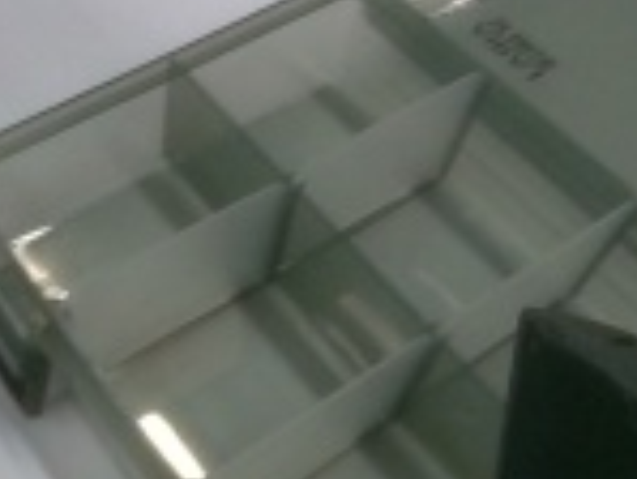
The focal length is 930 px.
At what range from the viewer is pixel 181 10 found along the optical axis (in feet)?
1.005

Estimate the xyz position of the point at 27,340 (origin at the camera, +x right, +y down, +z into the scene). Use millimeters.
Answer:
(-62, 21, 192)

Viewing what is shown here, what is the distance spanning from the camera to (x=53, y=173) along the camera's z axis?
0.231 m

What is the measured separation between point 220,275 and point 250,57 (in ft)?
0.213

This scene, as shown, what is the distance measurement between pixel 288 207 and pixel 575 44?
0.145 m

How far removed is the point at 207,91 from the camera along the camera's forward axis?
0.231 m

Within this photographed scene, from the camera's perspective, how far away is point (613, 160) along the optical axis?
11.84 inches

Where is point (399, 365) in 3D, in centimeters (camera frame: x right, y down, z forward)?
(1.6, 2.6, 20.0)

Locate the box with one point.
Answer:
(421, 280)

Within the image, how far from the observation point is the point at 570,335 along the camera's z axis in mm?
97

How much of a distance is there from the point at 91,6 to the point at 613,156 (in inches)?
6.60

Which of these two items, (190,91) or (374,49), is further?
(374,49)

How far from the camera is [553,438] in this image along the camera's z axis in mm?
97

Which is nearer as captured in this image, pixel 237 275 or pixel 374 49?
pixel 237 275

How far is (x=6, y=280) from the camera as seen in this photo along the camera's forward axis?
0.194 m

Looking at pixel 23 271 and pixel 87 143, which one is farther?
pixel 87 143

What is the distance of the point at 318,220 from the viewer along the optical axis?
0.718 feet

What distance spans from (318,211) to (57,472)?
86mm
